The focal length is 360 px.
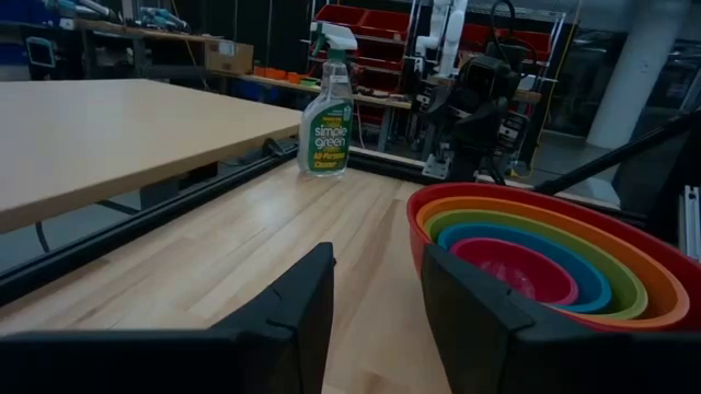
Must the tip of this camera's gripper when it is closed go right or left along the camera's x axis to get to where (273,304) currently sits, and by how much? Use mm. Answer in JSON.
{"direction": "left", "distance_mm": 25}

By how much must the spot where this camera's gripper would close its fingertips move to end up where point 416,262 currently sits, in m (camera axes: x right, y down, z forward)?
(0.045, 0.034, 0.196)

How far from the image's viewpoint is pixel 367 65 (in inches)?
140.20

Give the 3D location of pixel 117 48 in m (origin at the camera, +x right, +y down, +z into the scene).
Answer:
(-2.156, -1.394, 3.214)

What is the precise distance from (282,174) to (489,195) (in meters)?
0.40

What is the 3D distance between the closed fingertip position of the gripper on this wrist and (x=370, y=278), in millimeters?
309

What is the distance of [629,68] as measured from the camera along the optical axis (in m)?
4.33

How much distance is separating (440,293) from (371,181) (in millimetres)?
643

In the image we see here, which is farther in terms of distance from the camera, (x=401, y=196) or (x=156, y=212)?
(x=401, y=196)

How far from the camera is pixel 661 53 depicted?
418.0 centimetres

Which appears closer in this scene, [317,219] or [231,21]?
[317,219]

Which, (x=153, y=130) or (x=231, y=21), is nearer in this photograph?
(x=153, y=130)

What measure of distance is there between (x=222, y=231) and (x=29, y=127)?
0.46 m

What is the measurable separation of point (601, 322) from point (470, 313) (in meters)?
0.21

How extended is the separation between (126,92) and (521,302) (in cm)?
121.3

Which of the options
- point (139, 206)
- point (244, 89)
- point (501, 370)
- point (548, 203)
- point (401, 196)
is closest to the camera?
point (501, 370)

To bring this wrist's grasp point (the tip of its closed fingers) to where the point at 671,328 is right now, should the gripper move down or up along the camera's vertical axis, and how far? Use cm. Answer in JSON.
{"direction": "down", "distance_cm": 6.5}

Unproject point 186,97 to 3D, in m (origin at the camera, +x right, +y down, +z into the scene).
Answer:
(-0.510, -0.315, 1.081)

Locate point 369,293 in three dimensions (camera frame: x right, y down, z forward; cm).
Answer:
(1.8, 10.1, 38.4)

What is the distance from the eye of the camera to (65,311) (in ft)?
1.00

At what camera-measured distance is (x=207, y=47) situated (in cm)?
298.1

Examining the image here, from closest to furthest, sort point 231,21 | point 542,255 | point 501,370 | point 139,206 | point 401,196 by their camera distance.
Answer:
point 501,370, point 542,255, point 139,206, point 401,196, point 231,21

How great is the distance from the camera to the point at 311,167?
27.40 inches

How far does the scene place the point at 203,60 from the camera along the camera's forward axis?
10.505 ft

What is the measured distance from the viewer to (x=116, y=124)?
27.81 inches

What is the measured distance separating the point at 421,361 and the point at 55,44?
4.04 m

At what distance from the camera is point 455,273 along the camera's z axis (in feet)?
0.28
